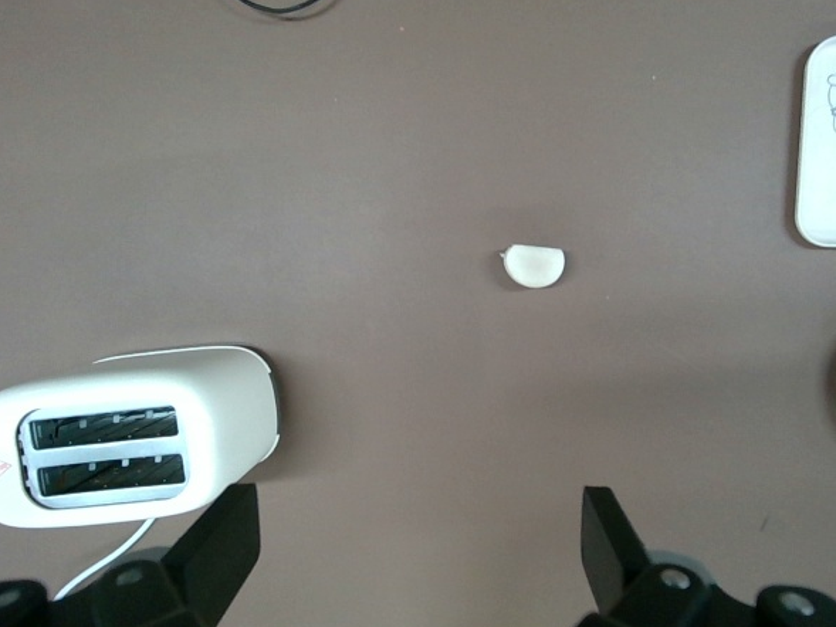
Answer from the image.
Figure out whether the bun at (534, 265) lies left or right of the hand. right
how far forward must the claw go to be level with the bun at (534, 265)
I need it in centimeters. roughly 43.1 cm
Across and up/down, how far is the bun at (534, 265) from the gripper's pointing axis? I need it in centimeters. right 9.5 cm, up 7.3 cm
